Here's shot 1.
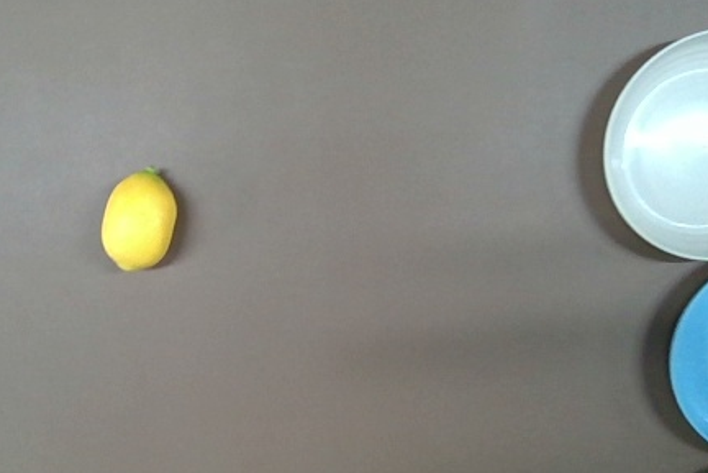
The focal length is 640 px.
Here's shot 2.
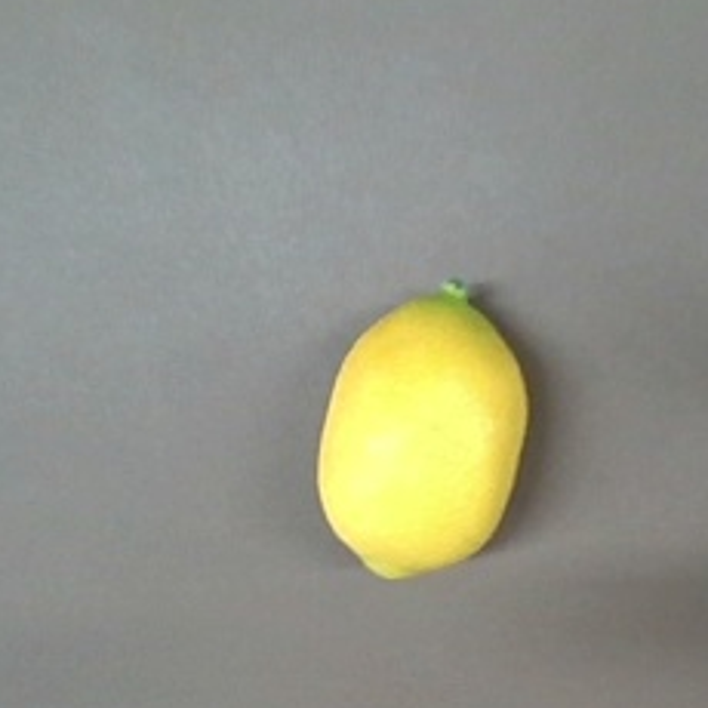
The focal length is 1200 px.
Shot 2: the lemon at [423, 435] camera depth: 35.2 centimeters
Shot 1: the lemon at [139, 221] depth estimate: 54.4 centimeters
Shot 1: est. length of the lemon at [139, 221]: 9.4 centimeters
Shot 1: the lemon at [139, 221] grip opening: 6.3 centimeters
